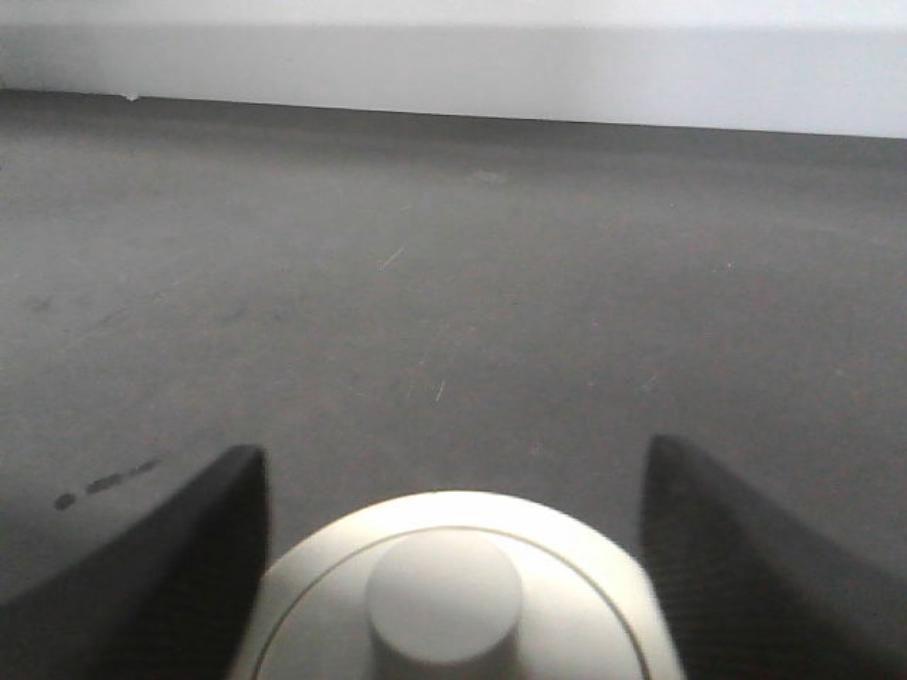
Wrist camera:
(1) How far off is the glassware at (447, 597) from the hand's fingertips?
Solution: Measured from the fingertips, the glassware at (447, 597) is 27 mm away.
